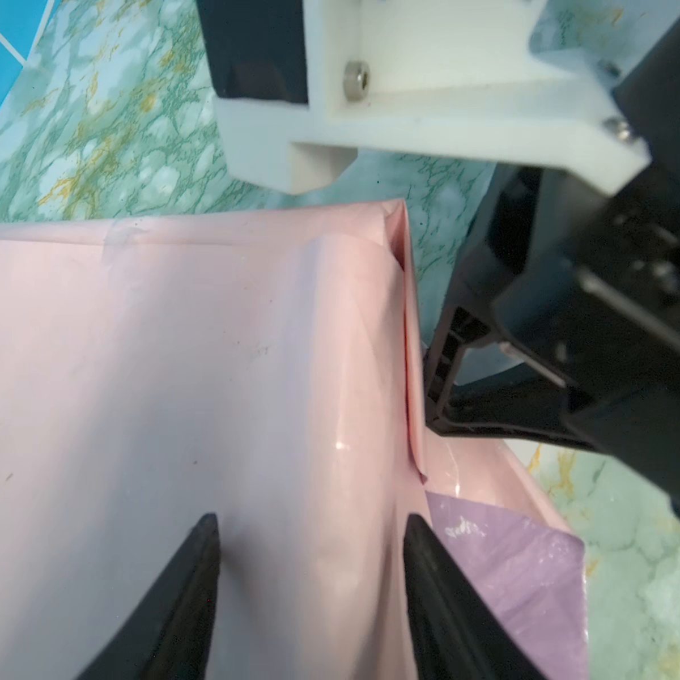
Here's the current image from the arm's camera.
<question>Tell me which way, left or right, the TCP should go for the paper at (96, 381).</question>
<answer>Easy: left.</answer>
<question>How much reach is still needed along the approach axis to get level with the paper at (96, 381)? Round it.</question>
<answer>Looks like 4 centimetres.</answer>
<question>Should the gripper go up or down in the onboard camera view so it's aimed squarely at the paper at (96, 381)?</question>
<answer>The gripper should go up.</answer>
